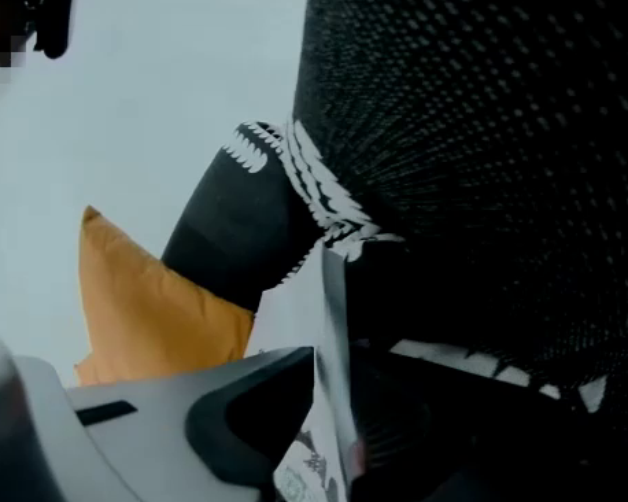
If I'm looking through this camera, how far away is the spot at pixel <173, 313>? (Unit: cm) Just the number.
27

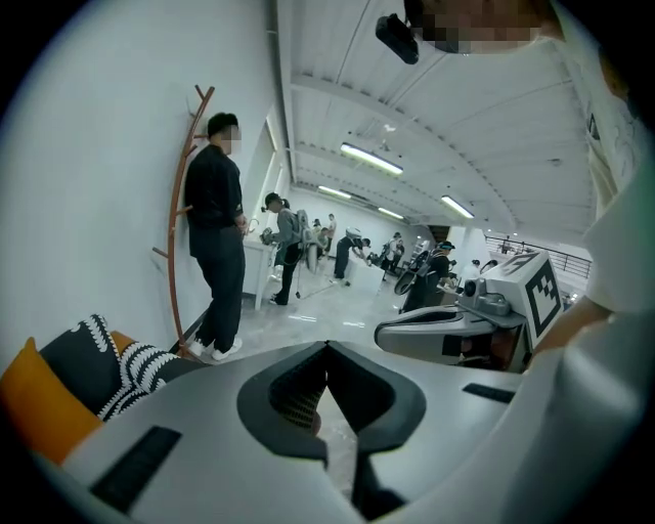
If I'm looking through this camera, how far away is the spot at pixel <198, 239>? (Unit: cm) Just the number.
74

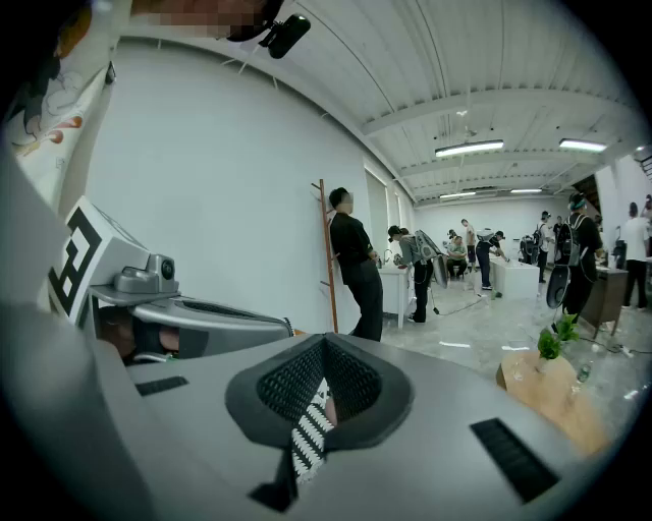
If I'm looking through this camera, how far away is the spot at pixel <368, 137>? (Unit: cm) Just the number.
188

